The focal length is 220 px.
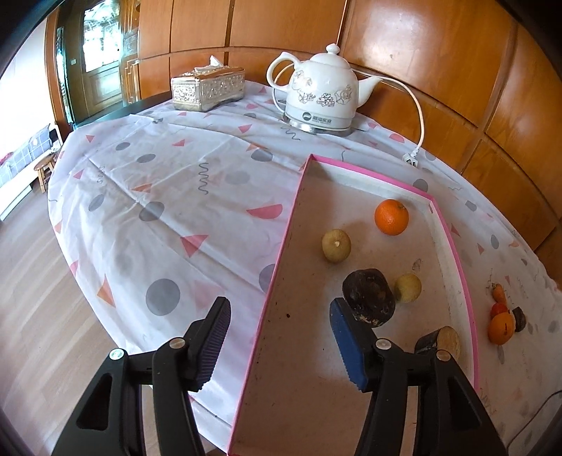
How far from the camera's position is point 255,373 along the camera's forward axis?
0.12m

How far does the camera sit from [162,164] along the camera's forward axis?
0.868 feet

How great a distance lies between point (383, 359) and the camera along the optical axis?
2.43 inches

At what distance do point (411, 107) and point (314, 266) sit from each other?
472 millimetres

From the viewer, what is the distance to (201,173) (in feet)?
0.84

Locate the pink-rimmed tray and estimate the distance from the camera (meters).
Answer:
(281, 253), 0.154 meters

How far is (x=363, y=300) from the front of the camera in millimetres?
136

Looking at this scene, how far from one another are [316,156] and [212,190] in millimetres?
135

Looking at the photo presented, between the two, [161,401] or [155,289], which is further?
[155,289]

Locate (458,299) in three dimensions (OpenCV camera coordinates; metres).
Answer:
(0.183, 0.057, 0.159)

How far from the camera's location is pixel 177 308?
0.478 feet

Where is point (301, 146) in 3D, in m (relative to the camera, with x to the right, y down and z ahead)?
(0.035, -0.158, 0.322)

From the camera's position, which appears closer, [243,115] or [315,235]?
[315,235]

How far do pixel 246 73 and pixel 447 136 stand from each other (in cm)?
61.0

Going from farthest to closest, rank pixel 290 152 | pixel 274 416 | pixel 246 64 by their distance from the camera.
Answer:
pixel 246 64 > pixel 290 152 > pixel 274 416

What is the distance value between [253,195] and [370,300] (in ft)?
0.55

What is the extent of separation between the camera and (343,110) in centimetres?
34.8

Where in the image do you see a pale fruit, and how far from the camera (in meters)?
[336, 246], 0.175 meters

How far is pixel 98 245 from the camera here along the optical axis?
173 millimetres
